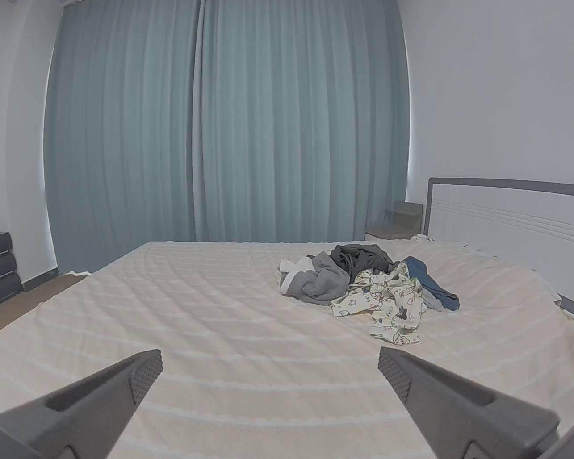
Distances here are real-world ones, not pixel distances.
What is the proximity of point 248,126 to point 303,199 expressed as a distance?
2.253 ft

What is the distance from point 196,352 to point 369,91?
2.02 meters

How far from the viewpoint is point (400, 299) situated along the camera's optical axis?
594 millimetres

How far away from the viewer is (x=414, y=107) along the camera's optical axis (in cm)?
163.9

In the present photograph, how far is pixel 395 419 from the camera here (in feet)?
0.96

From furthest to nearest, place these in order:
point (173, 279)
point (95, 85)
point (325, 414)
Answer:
point (95, 85), point (173, 279), point (325, 414)

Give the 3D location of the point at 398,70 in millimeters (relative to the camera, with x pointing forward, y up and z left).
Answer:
(1631, 1345, -962)

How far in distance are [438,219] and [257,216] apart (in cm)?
129.1

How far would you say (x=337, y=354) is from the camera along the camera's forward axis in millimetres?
465

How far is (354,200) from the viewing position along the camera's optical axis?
1.79m

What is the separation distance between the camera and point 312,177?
67.98 inches

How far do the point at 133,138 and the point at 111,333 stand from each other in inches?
65.44

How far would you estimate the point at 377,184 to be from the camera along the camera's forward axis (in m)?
1.84

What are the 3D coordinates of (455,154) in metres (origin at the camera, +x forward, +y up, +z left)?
(1.258, 0.482, -1.080)

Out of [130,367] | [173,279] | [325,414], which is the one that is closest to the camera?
[130,367]

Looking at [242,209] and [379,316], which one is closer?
[379,316]

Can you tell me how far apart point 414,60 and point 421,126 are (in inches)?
22.99

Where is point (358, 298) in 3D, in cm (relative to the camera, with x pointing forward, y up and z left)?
(66.9, -20.6, -22.0)

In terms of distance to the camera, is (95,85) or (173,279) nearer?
(173,279)

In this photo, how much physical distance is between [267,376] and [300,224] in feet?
4.64

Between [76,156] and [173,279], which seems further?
[76,156]

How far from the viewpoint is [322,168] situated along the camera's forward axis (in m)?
1.70

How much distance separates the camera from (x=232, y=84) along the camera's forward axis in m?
1.53
